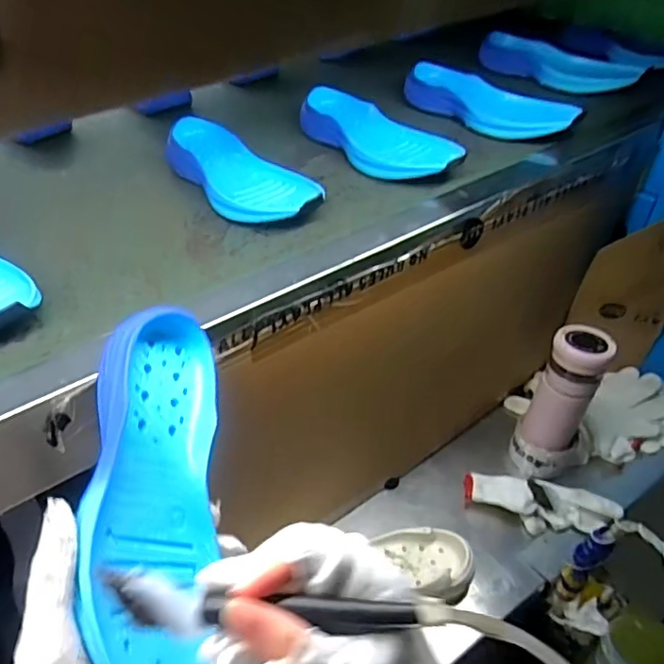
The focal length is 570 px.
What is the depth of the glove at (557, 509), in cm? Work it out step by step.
Edges: (463, 492), (623, 515)
True span ~ 21.7 cm
Span in the image = sqrt((623 - 463)**2 + (515 - 492)**2) = 162 px
Depth = focal length * true span / span in the image = 570 * 21.7 / 162 = 76.4 cm
